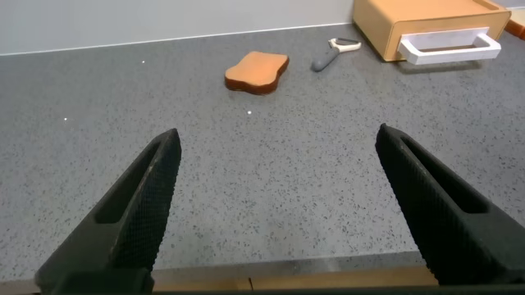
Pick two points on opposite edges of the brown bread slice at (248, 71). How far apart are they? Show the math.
Real size ~ 9.7 cm
Opposite edges: (227, 69), (280, 75)
Size in the image = sqrt((280 - 227)**2 + (75 - 69)**2) = 53 px
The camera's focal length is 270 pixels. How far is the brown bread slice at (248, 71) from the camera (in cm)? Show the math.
Distance = focal length * real size / size in the image = 270 * 9.7 / 53 = 49.4 cm
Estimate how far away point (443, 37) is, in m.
0.461
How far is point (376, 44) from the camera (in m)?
0.517
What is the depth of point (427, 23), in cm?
44.7
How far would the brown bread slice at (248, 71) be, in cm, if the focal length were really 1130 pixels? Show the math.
Distance = focal length * real size / size in the image = 1130 * 9.7 / 53 = 206.8 cm
